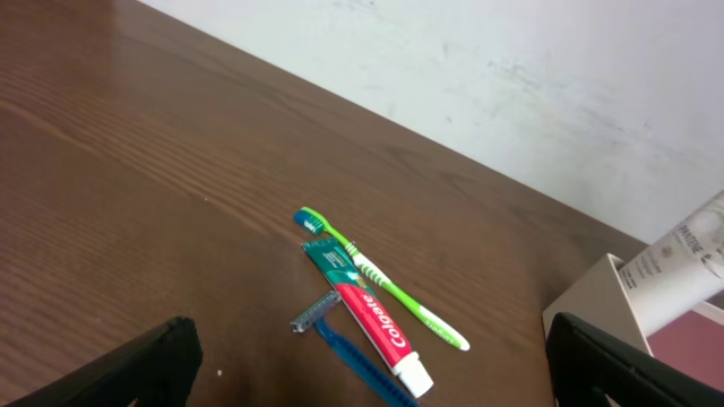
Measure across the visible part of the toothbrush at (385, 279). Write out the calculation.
Real size ≈ 18.4 cm
Edges: (298, 210), (469, 346)
Size in pixels = sqrt((469 - 298)^2 + (346 - 210)^2) = 218 px
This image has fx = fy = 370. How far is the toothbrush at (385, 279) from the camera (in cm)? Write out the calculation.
Distance from the camera = focal length * real size / size in pixels = 370 * 18.4 / 218 = 31.2 cm
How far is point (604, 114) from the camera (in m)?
0.519
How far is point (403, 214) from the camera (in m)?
0.409
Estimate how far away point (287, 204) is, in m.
0.352
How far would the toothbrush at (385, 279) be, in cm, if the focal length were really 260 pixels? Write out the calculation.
Distance from the camera = focal length * real size / size in pixels = 260 * 18.4 / 218 = 21.9 cm
